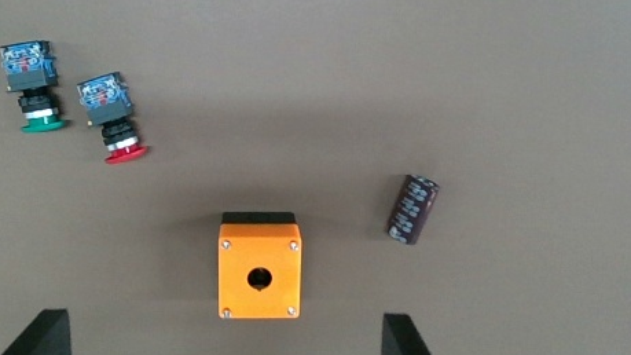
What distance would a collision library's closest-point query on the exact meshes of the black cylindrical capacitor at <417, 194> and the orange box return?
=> 3.6 in
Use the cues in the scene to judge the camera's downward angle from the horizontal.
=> 71°
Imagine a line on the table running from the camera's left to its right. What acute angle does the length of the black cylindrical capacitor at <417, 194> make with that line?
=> 69°
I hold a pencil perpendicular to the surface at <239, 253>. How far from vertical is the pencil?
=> 3°
